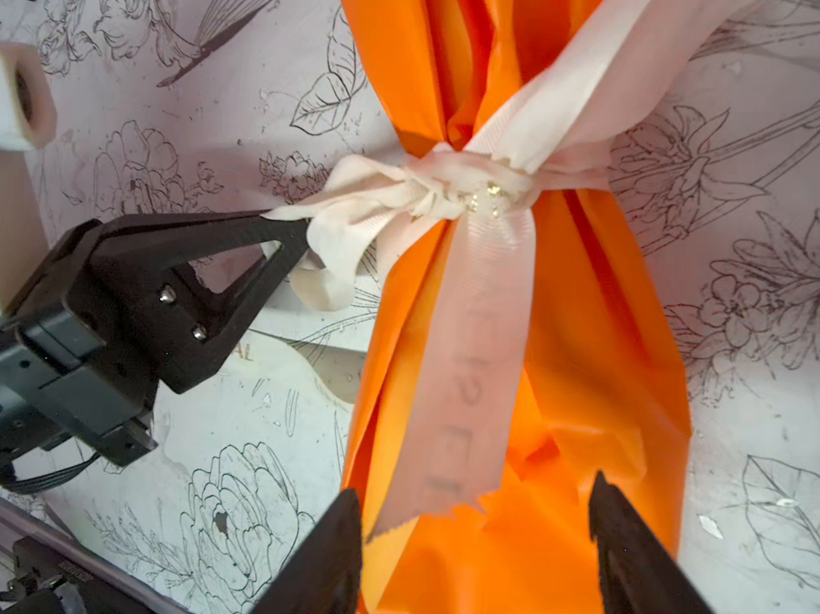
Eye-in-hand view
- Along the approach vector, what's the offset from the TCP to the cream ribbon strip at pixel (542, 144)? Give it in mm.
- 47 mm.
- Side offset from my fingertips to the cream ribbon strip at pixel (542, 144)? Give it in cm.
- 1.8 cm to the right.
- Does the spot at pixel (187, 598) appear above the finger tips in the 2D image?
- No.
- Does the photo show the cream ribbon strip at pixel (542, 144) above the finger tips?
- Yes.
